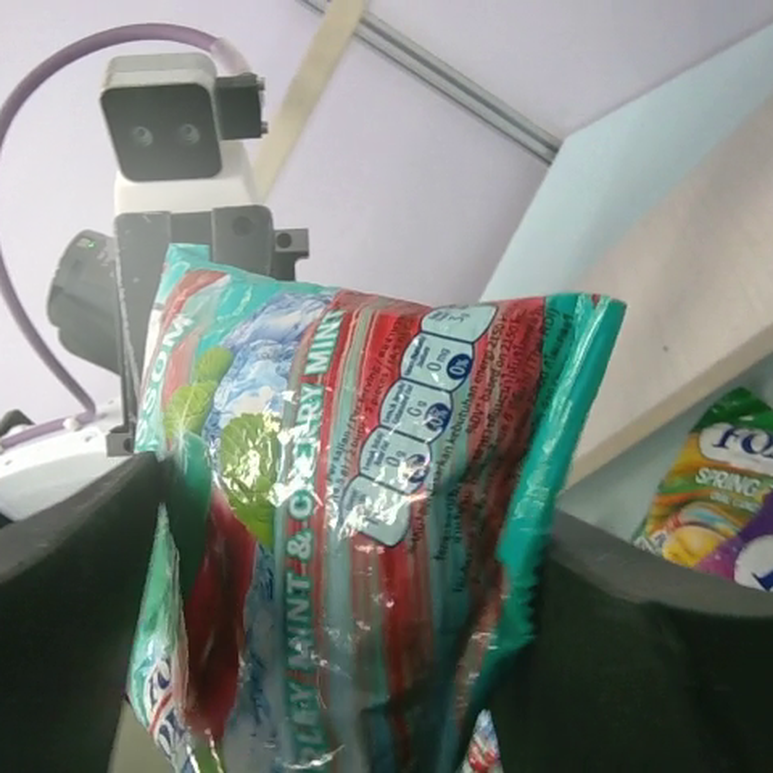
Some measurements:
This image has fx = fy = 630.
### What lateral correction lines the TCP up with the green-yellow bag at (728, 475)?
right by 0.242 meters

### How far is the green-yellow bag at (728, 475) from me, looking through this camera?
0.357 meters

